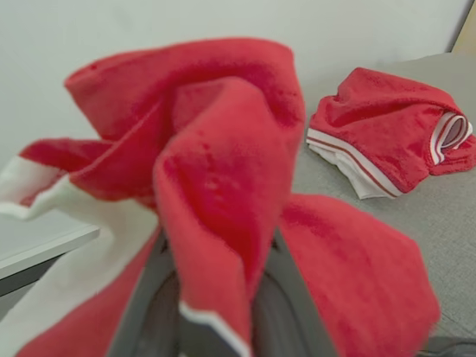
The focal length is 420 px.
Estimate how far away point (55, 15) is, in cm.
51.2
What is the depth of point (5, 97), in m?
0.519
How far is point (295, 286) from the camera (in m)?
0.075
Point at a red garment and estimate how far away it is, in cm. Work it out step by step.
Location: (390, 130)
Edges: (350, 181), (441, 91)
Size in the image = sqrt((441 - 350)**2 + (181 - 91)**2) = 128 px
True size ~ 13.6 cm
Distance = focal length * true size / size in the image = 420 * 13.6 / 128 = 44.6 cm
